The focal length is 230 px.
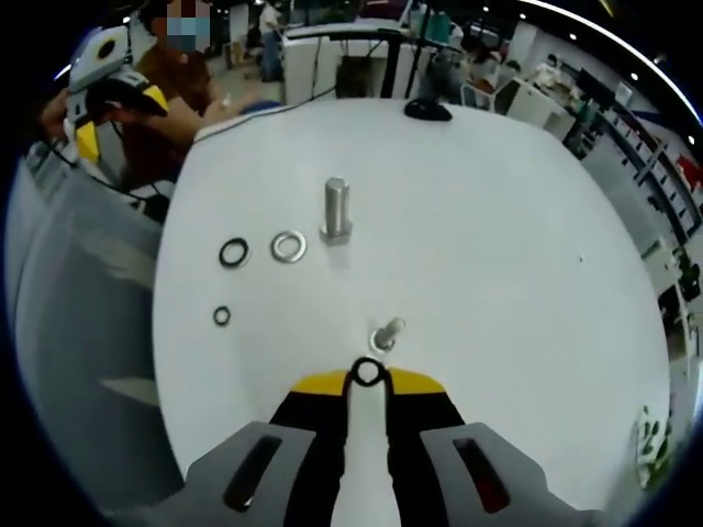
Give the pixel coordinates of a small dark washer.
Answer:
(367, 372)

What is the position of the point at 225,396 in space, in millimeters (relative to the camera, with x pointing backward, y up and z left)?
(-148, -106, 111)

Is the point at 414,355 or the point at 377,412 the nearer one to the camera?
the point at 377,412

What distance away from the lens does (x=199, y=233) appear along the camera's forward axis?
0.220 m

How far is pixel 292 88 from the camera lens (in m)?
1.531

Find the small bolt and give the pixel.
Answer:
[387, 333]

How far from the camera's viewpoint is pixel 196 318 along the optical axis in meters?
0.176

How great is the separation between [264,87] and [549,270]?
11.516ft

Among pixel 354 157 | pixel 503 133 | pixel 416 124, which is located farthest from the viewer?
pixel 503 133

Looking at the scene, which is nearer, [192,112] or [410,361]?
[410,361]

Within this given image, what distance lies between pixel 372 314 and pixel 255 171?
240mm

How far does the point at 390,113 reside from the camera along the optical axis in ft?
1.270

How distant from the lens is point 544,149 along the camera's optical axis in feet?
1.502

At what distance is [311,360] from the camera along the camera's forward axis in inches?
6.80

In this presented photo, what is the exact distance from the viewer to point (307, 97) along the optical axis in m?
1.603

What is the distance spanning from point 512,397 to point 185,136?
0.768 meters

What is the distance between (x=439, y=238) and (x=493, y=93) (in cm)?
199.0

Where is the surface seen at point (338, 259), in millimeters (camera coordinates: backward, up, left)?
(-218, 8, 20)

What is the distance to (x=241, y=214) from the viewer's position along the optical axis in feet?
0.772
